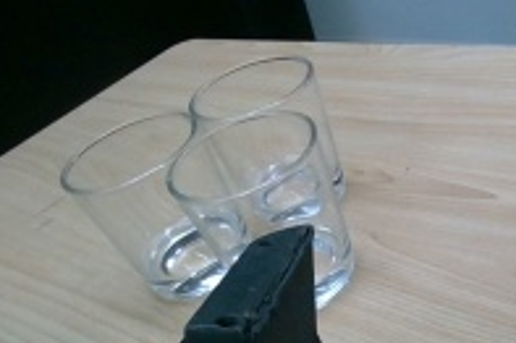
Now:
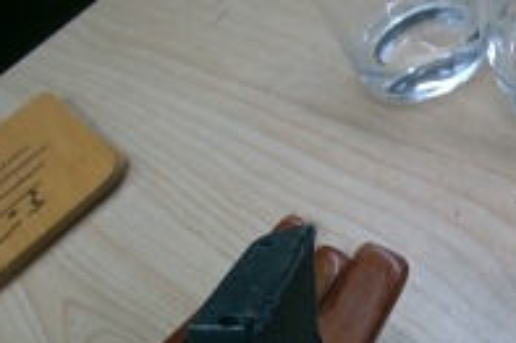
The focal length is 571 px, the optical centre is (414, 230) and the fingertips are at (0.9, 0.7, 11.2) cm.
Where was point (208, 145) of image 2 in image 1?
[19, 340]
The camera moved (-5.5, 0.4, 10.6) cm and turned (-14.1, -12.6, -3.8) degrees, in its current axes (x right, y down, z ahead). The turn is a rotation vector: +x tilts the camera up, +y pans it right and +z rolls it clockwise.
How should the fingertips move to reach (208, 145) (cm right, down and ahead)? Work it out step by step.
Same point in image 1: (19, 340)
Lens distortion: small, but there's too little parallax to triangulate reliably
Depth by eye ≈ 27.2 cm
Right of the camera = (x - centre x) · depth / focal length = (208 - 414) · 27.2 / 571 = -9.8 cm
Down from the camera = (y - centre y) · depth / focal length = (145 - 230) · 27.2 / 571 = -4.0 cm
From the fingertips = (right, down, depth) - fingertips = (-9.8, -4.0, 27.2) - (0.9, 0.7, 11.2) = (-10.7, -4.7, 16.0) cm
If I closed now, would that point be between the fingertips? no
